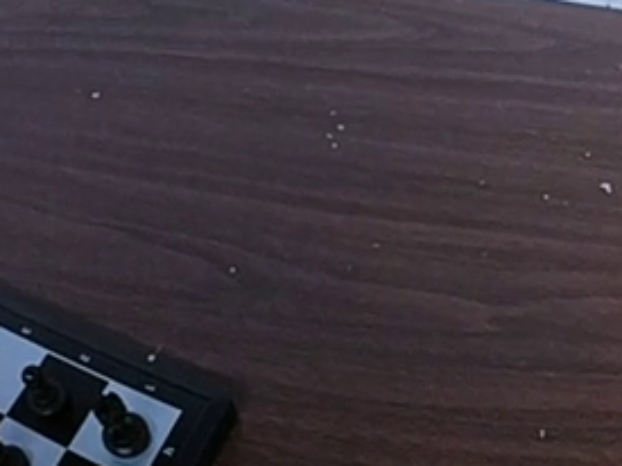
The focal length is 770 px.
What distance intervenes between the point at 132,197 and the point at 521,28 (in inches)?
9.76

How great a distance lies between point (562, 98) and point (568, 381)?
0.173 meters

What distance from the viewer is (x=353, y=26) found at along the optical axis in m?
0.448

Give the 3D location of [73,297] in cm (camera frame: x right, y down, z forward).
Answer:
(-10.7, 2.9, 33.5)

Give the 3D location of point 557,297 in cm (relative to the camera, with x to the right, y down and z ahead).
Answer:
(10.5, 2.8, 31.7)

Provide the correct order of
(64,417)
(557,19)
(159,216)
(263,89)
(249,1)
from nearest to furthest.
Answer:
1. (64,417)
2. (159,216)
3. (263,89)
4. (557,19)
5. (249,1)

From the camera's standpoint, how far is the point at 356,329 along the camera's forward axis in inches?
12.39

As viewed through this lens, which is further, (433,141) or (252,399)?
(433,141)

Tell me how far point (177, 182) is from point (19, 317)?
0.106 metres

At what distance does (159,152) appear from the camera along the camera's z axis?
39.0 centimetres

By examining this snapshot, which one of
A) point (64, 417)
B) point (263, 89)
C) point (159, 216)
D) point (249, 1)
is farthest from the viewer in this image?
point (249, 1)

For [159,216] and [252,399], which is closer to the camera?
[252,399]

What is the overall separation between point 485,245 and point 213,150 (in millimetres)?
144

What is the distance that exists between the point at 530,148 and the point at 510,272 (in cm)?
8.0

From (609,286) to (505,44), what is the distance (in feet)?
0.575

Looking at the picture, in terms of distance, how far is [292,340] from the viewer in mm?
313

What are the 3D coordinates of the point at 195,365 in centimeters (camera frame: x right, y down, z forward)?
(-4.7, 5.4, 30.9)

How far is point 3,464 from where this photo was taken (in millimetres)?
259

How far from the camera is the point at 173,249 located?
348mm

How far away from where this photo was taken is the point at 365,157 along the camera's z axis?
37.8cm

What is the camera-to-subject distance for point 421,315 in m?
0.316

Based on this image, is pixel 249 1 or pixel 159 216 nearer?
pixel 159 216

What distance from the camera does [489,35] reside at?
1.433ft
